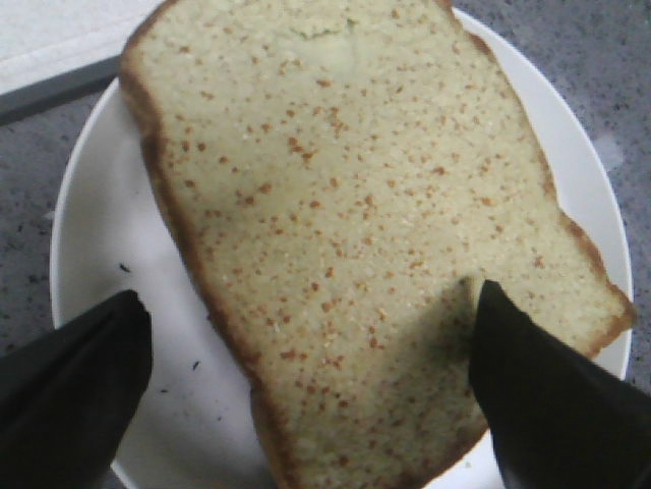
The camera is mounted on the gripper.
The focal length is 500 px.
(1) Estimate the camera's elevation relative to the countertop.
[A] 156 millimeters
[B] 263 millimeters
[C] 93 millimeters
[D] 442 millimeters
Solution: [A] 156 millimeters
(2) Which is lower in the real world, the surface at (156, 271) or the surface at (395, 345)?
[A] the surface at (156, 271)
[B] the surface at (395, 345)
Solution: [A] the surface at (156, 271)
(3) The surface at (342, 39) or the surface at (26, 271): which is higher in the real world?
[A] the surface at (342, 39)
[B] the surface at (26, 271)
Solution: [A] the surface at (342, 39)
